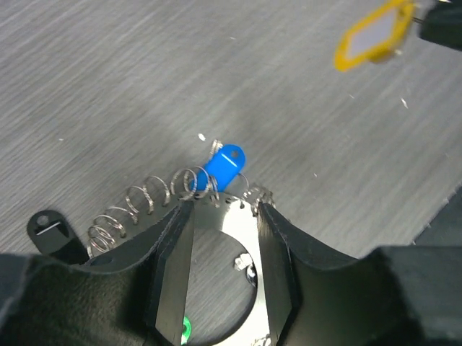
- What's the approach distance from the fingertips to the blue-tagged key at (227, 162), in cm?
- 5.6 cm forward.
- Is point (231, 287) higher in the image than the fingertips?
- No.
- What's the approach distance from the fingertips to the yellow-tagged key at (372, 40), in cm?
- 4.1 cm forward.
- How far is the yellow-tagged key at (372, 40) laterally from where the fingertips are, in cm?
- Probably 6.5 cm to the right.
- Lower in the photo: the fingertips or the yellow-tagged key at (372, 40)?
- In the photo, the fingertips appear lower than the yellow-tagged key at (372, 40).
